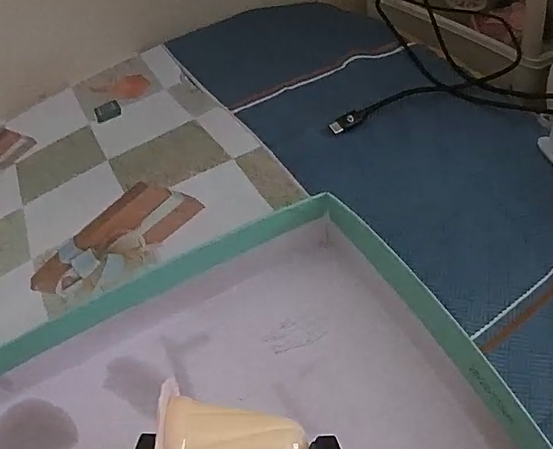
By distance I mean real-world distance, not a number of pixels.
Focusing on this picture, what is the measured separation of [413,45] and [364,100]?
0.107 meters

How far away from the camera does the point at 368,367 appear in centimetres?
18.6

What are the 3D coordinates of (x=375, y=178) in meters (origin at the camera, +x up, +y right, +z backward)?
(0.027, 0.056, -0.270)

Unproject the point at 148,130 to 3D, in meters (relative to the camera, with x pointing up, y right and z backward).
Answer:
(0.069, -0.089, -0.329)

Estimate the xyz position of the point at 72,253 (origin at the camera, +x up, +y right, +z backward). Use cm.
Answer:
(-1.3, -11.5, -25.3)

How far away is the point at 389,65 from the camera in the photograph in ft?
1.188

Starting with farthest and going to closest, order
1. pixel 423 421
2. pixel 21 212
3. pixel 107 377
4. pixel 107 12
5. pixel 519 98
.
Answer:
1. pixel 107 12
2. pixel 519 98
3. pixel 21 212
4. pixel 107 377
5. pixel 423 421

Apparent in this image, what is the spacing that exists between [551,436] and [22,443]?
0.228 m

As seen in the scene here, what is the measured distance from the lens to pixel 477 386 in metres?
0.159

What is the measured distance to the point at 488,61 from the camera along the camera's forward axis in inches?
14.81

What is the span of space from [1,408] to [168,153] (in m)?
0.185

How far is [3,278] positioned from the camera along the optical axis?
24.8cm

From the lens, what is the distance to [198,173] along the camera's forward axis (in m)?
0.285

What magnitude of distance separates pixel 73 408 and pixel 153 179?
15.0 cm

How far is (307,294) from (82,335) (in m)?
0.103

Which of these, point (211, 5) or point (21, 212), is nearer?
point (21, 212)

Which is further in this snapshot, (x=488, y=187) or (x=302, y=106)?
(x=302, y=106)

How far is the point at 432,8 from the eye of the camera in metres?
0.463

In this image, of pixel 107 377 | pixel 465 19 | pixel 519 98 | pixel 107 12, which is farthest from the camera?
pixel 465 19

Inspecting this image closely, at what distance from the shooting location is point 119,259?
0.247 m

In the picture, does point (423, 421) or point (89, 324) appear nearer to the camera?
point (423, 421)

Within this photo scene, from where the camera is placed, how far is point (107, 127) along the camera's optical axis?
343mm

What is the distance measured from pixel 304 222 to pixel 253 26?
29.7 centimetres
